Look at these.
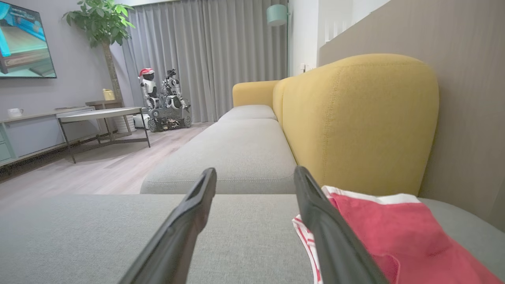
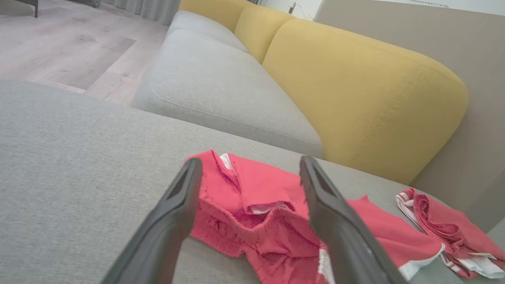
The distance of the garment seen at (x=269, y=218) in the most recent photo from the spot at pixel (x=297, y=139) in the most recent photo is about fifty-one centimetres.
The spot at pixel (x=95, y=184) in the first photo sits one hundred forty-two centimetres from the camera.
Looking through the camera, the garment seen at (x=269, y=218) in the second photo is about twenty-three centimetres away.
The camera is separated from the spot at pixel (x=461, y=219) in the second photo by forty-seven centimetres.
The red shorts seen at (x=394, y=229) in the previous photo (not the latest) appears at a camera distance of twenty centimetres.
